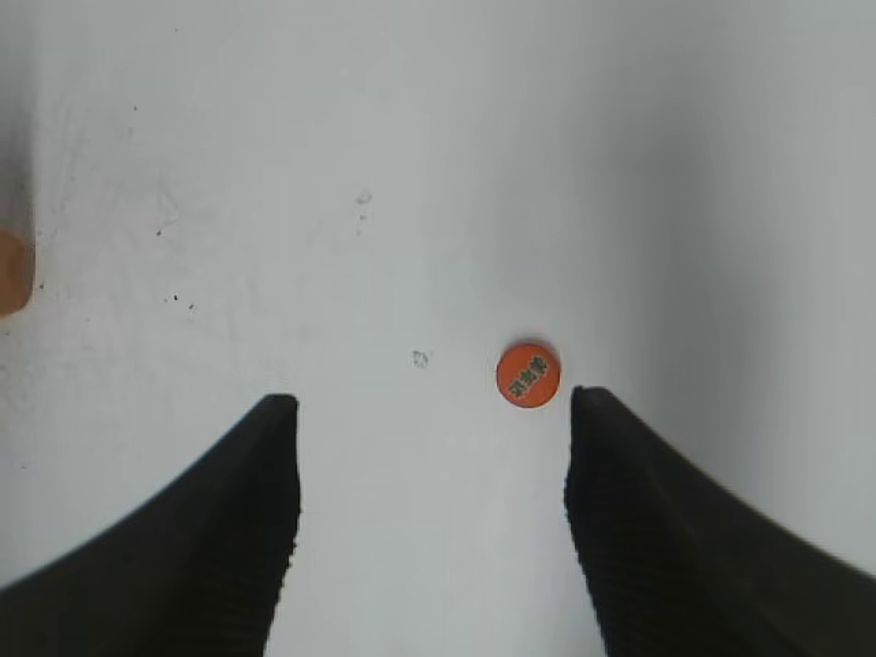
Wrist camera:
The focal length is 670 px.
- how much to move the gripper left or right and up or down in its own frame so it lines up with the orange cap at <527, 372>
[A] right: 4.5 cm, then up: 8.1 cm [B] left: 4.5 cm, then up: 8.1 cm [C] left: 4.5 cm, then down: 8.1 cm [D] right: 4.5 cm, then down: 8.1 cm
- D
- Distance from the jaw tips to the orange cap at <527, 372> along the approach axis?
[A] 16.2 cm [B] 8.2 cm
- A
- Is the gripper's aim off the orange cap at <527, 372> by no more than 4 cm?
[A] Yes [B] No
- B
